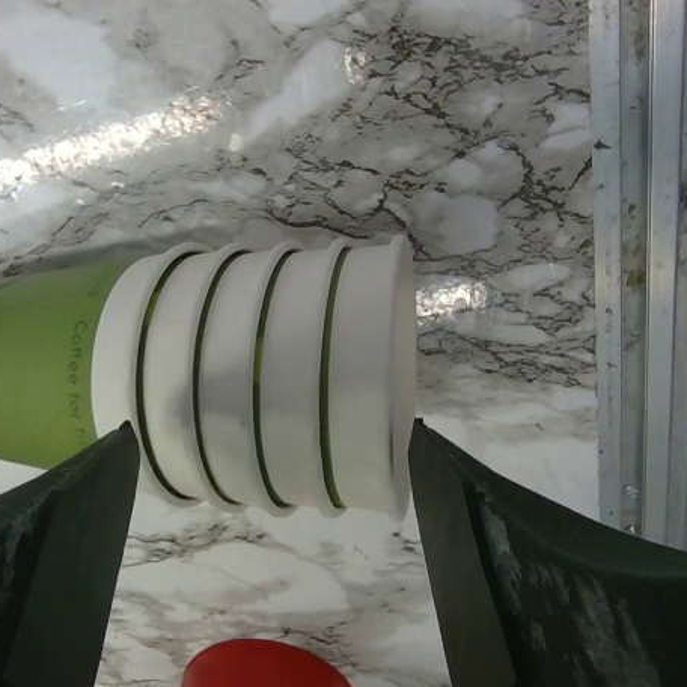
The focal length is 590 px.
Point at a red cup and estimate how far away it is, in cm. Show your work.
Position in the image: (240, 681)
Edges: (183, 680), (347, 680)
Size in pixels = 347 - 183 = 164 px
Actual size ≈ 9.1 cm
Distance = focal length * actual size / size in pixels = 590 * 9.1 / 164 = 32.7 cm
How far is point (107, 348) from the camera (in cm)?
16.6
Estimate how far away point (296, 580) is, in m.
0.30
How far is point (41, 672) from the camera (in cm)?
9.2
